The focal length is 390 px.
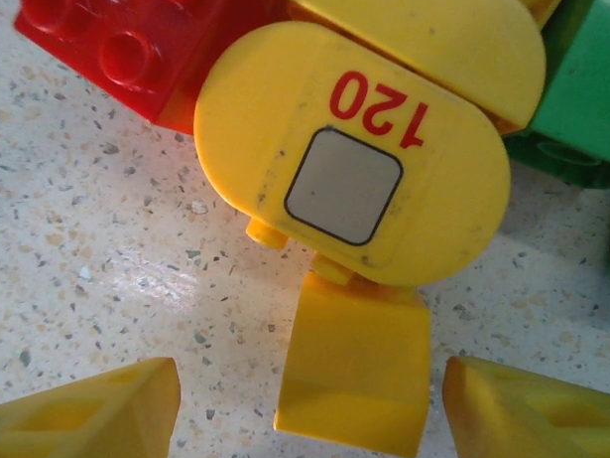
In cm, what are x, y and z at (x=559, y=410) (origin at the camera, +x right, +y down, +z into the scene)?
(4.7, 3.3, 7.0)

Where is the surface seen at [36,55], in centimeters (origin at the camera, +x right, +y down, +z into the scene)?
(-7.6, -4.9, 10.9)

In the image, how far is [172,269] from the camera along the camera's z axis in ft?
0.374

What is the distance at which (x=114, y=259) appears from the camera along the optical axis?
4.53 inches

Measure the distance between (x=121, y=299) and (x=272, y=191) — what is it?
7.0 centimetres

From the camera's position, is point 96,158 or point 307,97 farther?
point 96,158

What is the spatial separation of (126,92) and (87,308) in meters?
0.078

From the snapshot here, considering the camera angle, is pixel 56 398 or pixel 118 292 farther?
pixel 118 292

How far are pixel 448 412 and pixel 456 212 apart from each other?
0.050 meters

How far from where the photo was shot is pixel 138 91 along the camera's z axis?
6.8cm

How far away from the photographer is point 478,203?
0.073m

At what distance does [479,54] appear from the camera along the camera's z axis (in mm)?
70

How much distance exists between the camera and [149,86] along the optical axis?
0.068 meters

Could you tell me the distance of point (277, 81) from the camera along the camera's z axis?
0.074 metres

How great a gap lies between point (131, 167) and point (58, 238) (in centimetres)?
3.2

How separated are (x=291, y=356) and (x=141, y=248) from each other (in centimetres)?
5.8

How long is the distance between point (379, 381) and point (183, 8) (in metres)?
0.081

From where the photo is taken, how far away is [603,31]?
2.67 inches

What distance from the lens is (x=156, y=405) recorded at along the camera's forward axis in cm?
8.1

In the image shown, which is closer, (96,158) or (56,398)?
(56,398)

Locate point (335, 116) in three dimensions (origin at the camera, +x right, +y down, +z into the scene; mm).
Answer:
(6, -21, 73)
